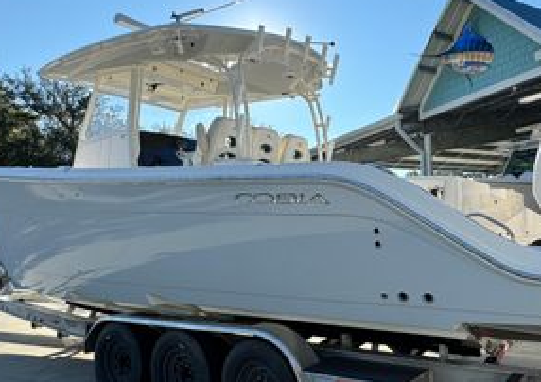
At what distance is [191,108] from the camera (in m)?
6.87

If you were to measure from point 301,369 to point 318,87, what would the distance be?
122 inches

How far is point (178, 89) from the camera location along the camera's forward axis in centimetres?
649

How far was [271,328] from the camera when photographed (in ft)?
12.1

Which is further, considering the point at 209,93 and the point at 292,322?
the point at 209,93

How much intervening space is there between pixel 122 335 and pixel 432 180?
2.88 metres

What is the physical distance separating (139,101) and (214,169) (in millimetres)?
2082

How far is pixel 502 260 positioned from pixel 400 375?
103 cm

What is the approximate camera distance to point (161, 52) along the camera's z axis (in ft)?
17.2

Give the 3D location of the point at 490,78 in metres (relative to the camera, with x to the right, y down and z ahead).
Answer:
(5.47, -2.80, 13.45)

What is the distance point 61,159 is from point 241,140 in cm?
2174

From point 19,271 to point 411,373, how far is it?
3924 millimetres

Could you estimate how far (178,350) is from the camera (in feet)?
13.9

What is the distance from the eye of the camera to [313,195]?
3.25 metres

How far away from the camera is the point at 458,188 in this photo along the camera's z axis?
16.1 ft

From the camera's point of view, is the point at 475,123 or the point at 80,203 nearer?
the point at 80,203

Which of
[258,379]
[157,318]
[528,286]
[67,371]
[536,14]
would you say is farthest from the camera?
[536,14]

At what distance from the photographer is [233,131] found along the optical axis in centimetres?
489

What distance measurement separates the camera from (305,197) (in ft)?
10.8

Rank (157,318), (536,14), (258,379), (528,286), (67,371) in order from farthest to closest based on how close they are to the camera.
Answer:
(536,14) → (67,371) → (157,318) → (258,379) → (528,286)

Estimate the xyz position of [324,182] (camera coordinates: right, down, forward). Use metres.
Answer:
(0.32, -0.05, 3.18)

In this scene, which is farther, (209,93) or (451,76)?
(451,76)

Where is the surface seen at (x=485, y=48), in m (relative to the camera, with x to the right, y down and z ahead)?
(5.20, -3.46, 13.18)
